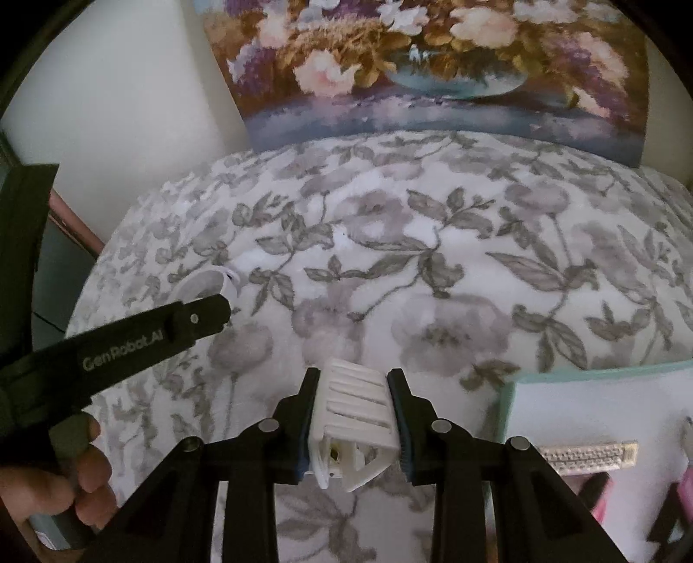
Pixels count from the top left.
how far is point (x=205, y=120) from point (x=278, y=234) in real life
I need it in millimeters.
roughly 382 mm
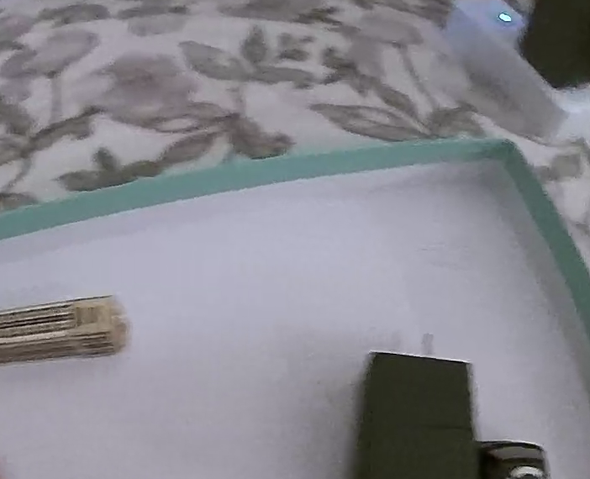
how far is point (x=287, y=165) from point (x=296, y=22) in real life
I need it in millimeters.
roughly 160 mm
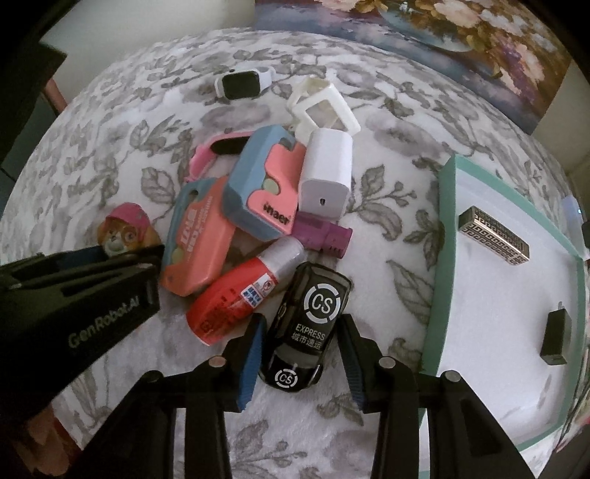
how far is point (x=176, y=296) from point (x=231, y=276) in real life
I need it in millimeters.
roughly 49 mm
